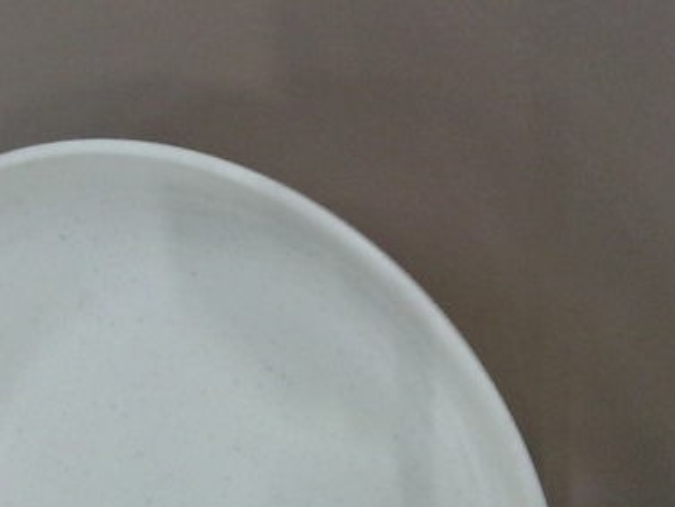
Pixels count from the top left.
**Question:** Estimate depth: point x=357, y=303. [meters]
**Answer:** 0.191 m.

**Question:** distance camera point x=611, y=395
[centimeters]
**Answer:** 18.0 cm.

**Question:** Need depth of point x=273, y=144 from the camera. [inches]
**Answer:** 8.1 in.

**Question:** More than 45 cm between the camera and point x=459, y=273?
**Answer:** No.

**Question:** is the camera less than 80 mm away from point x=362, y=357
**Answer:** No.

